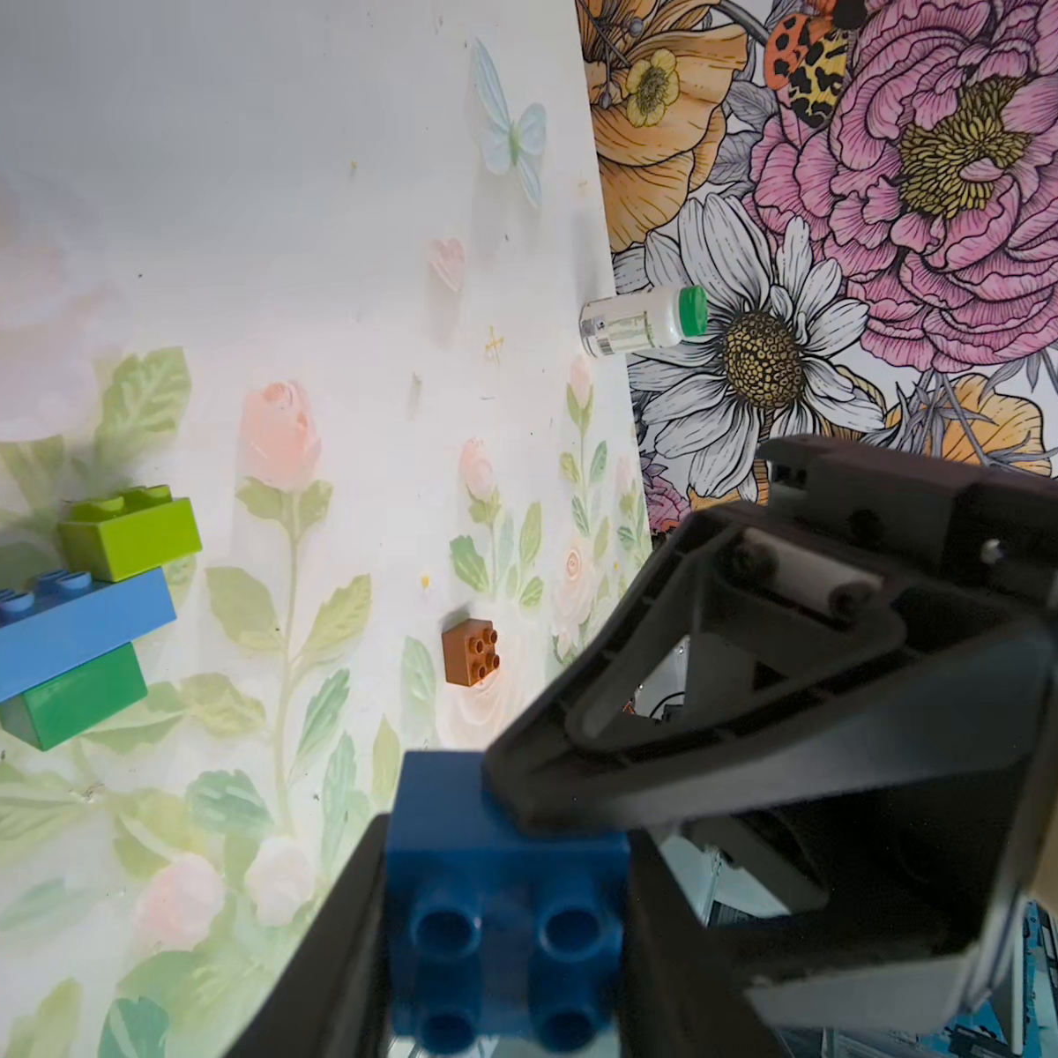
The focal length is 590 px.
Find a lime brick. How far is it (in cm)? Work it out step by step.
Pixel: (125, 534)
Opposite edges: (118, 494), (139, 574)
Size in pixels = √((139 − 118)² + (574 − 494)²) = 83 px
True size ≈ 2.7 cm
Depth = focal length × true size / size in pixels = 590 × 2.7 / 83 = 19.2 cm
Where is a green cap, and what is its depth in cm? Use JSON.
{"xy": [696, 310], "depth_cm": 50.5}
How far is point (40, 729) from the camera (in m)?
0.180
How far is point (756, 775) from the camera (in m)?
0.086
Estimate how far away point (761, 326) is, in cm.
64.0
